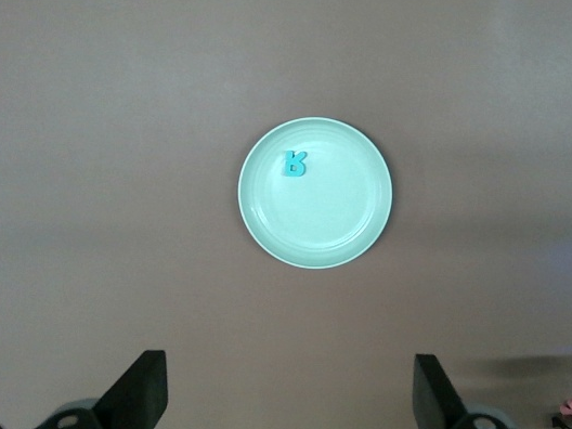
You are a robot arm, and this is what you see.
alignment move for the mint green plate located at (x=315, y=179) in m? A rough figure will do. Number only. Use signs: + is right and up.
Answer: (0.01, 0.08)
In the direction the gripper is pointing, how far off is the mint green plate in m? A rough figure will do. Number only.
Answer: 0.41
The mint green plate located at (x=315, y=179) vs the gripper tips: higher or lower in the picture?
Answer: higher
